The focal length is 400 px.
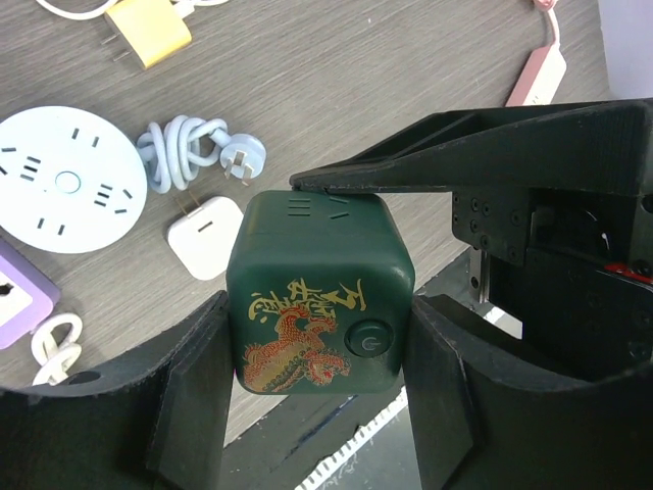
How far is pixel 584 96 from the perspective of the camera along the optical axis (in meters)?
0.573

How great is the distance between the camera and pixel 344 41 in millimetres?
382

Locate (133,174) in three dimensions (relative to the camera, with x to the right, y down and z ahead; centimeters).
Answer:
(-13.9, -5.2, 28.5)

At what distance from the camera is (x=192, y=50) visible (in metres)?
0.321

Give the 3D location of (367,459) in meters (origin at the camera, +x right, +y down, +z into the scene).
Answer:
(0.050, 0.264, 0.495)

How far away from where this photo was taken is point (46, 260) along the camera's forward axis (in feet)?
0.985

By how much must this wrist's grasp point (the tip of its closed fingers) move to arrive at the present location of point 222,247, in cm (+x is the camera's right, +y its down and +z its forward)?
(-8.7, -1.8, 19.7)

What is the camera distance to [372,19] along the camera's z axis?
0.392 meters

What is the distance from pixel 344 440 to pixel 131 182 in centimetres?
36.8

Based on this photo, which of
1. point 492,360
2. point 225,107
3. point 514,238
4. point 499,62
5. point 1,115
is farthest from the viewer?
point 499,62

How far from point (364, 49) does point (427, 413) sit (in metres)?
0.379

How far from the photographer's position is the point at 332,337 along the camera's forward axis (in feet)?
0.396

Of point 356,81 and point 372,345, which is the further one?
point 356,81

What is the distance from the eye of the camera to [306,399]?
1.431 feet

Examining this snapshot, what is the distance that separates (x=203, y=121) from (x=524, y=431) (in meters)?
0.309

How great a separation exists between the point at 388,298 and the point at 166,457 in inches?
2.71

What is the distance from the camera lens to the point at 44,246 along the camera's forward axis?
0.273m

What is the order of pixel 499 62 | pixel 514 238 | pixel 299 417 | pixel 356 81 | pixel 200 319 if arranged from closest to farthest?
pixel 200 319
pixel 514 238
pixel 356 81
pixel 299 417
pixel 499 62

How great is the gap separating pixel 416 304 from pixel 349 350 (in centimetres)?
2.5

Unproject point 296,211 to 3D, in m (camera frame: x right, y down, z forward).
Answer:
(-0.011, -0.012, 0.138)

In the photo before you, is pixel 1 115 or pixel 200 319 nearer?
pixel 200 319

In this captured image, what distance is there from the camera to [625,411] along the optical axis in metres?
0.039

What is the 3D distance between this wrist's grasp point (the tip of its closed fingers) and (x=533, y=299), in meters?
0.082

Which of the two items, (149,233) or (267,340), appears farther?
(149,233)

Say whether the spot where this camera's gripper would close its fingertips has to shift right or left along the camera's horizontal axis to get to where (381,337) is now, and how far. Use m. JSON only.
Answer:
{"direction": "right", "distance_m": 0.019}

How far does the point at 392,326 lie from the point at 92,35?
310mm

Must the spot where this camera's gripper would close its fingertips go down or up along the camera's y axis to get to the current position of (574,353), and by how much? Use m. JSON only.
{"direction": "down", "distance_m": 0.018}
